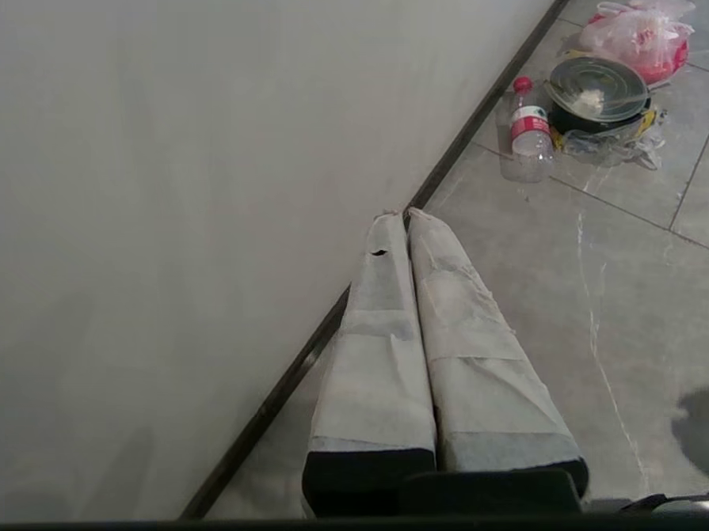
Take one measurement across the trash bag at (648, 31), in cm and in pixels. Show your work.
Actual size ≈ 18.4 cm
Edges: (600, 4), (687, 53)
Apparent size = √((687 - 600)² + (53 - 4)²) = 100 px
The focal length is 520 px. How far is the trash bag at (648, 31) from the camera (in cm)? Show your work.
Distance = focal length · actual size / apparent size = 520 · 18.4 / 100 = 95.7 cm
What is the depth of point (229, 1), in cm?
30.2
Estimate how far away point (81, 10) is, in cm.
22.9
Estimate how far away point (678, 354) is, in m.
0.736
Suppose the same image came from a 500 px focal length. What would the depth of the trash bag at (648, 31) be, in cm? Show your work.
Distance = focal length · actual size / apparent size = 500 · 18.4 / 100 = 92.0 cm
